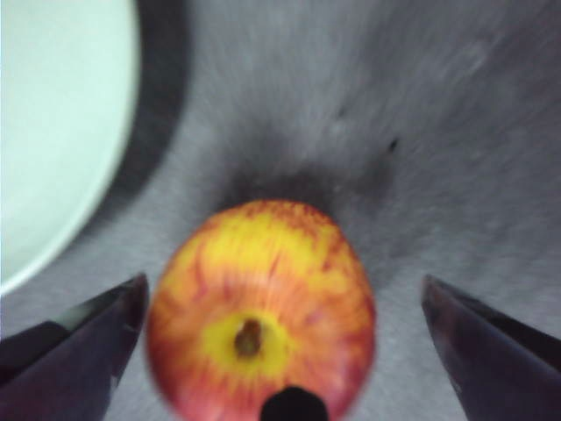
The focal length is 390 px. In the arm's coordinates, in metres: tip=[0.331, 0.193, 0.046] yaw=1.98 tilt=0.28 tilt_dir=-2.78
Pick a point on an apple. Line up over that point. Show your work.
Apple: pixel (260, 307)
Going straight down, the gripper lands at: (287, 285)
Gap right in the image: about -0.007 m
Gap up in the image: about 0.003 m
Image right, in the arm's axes = (cos(yaw), sin(yaw)) = (cos(1.98), sin(1.98)) = (-0.398, 0.917)
Image up, in the arm's axes = (-sin(yaw), cos(yaw)) = (-0.917, -0.398)
Move = gap right * image right + gap up * image up = -0.007 * (-0.398, 0.917) + 0.003 * (-0.917, -0.398) = (0.000, -0.008) m
New position = tip + move = (0.331, 0.193) + (0.000, -0.008) = (0.331, 0.185) m
Distance to move = sqrt(0.000^2 + (-0.008)^2) = 0.008 m
Lined up to begin with (within 0.02 m)? 0.008 < 0.02, so yes
